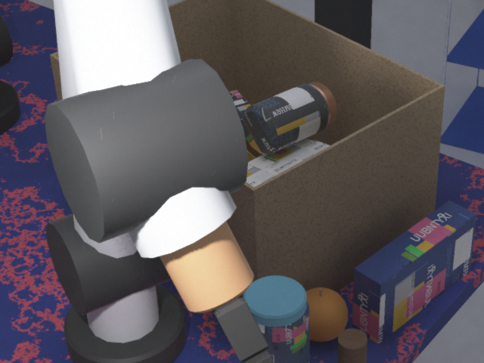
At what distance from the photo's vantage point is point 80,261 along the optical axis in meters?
1.10

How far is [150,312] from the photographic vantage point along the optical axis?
1.19 metres

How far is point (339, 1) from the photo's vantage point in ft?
9.17

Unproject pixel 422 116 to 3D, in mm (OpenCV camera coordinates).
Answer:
(213, -77, 1253)

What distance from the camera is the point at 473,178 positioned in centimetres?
147.3

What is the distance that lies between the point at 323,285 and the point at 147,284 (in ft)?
0.77

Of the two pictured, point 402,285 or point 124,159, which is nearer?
point 124,159

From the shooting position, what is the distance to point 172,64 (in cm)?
78.9

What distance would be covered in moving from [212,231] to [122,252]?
1.138 ft

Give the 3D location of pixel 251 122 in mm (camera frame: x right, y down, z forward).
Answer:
(12, -75, 1334)

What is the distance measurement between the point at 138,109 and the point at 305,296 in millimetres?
394

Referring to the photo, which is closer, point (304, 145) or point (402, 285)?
point (402, 285)

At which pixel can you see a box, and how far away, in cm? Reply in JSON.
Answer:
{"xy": [412, 271], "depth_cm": 120.8}

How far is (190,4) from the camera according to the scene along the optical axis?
1.47 metres

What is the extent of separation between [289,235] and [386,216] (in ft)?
0.56

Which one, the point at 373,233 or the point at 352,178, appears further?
the point at 373,233

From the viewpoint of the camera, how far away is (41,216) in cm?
144.6

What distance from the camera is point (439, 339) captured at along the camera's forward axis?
2.29 metres
